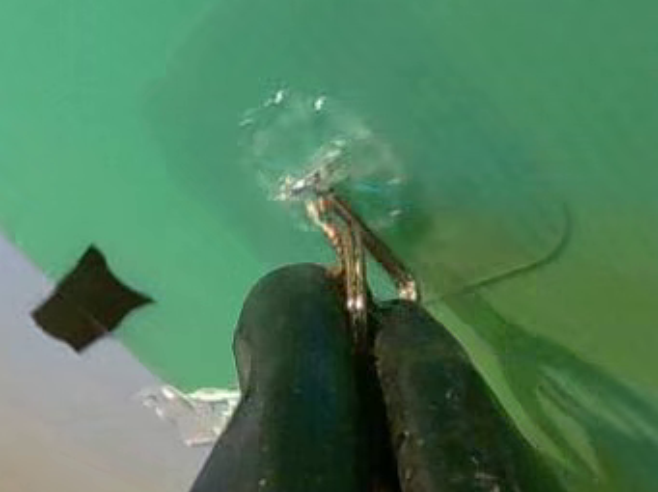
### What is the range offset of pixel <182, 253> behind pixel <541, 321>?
4.8 cm.

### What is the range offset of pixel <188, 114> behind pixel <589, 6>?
4.4 cm.

